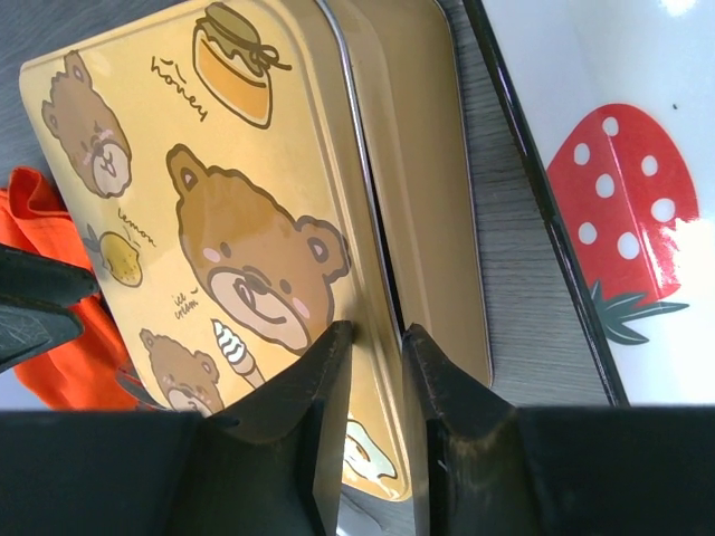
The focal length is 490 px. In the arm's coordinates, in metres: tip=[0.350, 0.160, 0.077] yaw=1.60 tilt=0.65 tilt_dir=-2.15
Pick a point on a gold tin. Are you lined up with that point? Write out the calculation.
Gold tin: at (246, 123)
Where the gripper would land if it went straight down: (374, 332)
Error right in the picture ≈ -0.038 m
Error up in the picture ≈ 0.060 m
Picture right, in the arm's axes = (cos(yaw), sin(yaw)) = (cos(1.60), sin(1.60)) = (-0.029, 1.000)
Picture up, in the arm's axes = (-sin(yaw), cos(yaw)) = (-1.000, -0.029)
Move = error right · picture right + error up · picture up = -0.038 · (-0.029, 1.000) + 0.060 · (-1.000, -0.029) = (-0.059, -0.040) m
Goal = tip + move = (0.350, 0.160) + (-0.059, -0.040) = (0.291, 0.120) m
Length of the move = √((-0.059)² + (-0.040)²) = 0.071 m
Lined up (within 0.02 m)? 0.071 ≥ 0.02, so no
